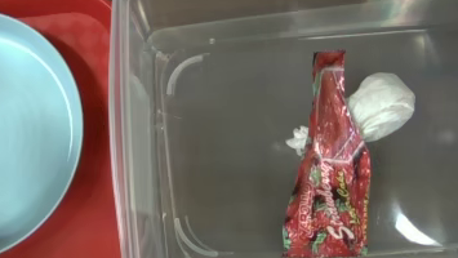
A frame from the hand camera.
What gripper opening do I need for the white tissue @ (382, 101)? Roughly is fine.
4 centimetres.
